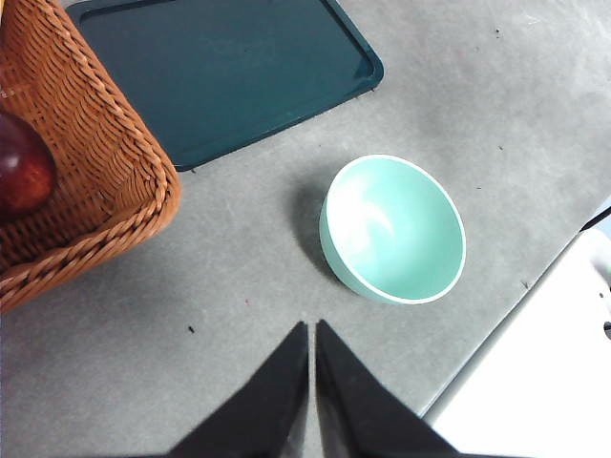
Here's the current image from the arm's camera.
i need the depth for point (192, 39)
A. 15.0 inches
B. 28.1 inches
A
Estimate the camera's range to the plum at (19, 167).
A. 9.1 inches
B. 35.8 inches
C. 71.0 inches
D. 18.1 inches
A
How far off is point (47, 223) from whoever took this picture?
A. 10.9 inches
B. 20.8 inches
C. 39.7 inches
A
